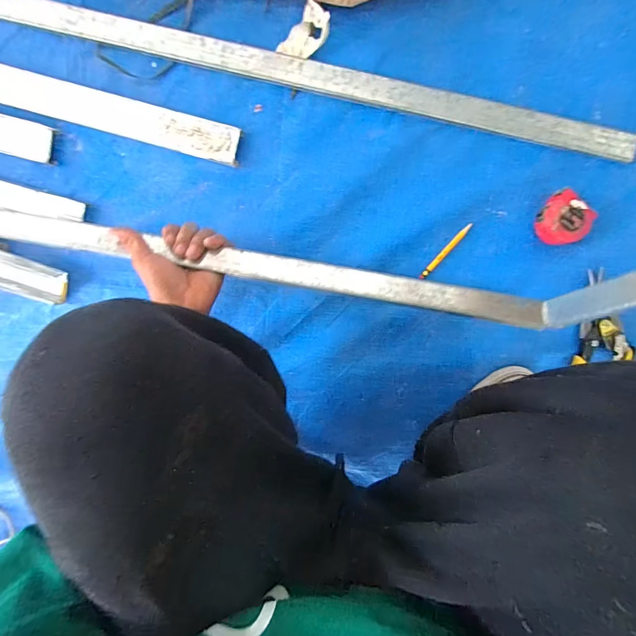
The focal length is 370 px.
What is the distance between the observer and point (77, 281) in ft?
1.789

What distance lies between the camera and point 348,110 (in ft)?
1.701

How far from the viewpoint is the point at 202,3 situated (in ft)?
1.643

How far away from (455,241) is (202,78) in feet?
1.402

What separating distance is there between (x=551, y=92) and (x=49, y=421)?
683 millimetres

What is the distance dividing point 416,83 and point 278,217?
0.265m

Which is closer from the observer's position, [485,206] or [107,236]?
[107,236]

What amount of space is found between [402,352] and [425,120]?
1.096ft

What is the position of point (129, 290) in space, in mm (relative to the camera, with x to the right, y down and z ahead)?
(-285, -42, 558)

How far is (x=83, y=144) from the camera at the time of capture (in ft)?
1.753

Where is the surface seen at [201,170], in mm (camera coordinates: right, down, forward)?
(-170, -215, 538)

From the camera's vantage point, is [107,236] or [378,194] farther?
[378,194]

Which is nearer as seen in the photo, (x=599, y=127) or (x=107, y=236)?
(x=107, y=236)

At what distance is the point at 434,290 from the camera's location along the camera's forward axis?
461 millimetres

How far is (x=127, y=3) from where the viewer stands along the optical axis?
1.660 ft

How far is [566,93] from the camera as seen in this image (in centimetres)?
51.9

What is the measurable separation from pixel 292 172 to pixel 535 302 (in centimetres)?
37.1

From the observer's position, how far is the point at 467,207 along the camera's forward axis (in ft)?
1.758

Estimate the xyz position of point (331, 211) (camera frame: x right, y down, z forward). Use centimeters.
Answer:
(1.9, -15.5, 54.0)

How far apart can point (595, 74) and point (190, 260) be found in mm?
611

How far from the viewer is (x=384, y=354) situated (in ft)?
1.854
